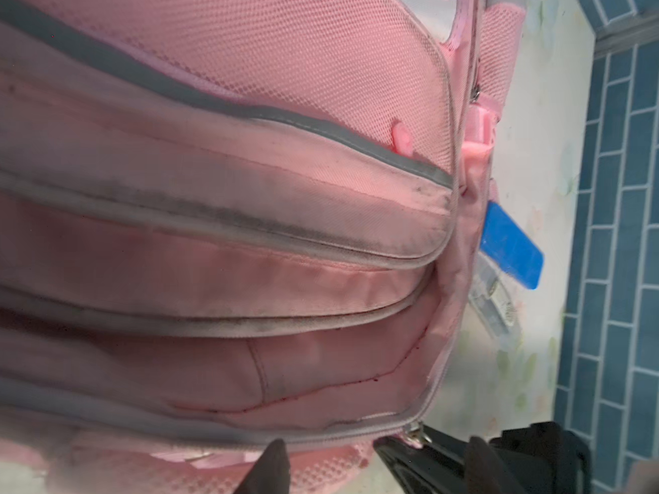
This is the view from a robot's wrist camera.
To withdraw sideways from the blue pencil case @ column 513, row 242, should the gripper move to the left or to the right? left
Does the bag @ column 216, row 85 show up to the right of the hand in the frame? No.
Which direction on screen, down or up, brings the blue pencil case @ column 513, row 242 to the bag @ column 216, row 85? up
Thinking about the blue pencil case @ column 513, row 242, would the bag @ column 216, row 85 need to go farther away from the camera or closer to the camera to end up in the same spot? farther
